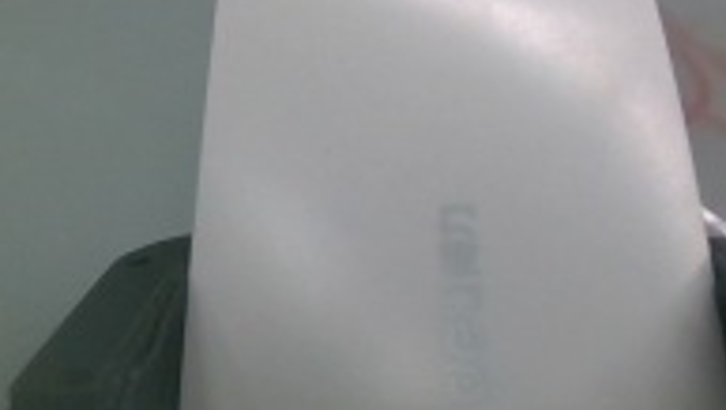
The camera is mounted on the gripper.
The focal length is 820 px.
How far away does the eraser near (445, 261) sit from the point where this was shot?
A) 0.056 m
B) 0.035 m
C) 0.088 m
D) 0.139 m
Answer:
C
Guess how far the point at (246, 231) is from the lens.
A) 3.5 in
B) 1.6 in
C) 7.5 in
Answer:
A
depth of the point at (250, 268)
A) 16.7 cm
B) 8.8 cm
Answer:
B
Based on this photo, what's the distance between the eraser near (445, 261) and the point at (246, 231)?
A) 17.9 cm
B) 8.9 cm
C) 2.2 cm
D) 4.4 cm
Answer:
C
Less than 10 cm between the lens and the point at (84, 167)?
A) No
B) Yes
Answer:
A
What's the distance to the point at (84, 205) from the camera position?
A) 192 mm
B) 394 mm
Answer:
A
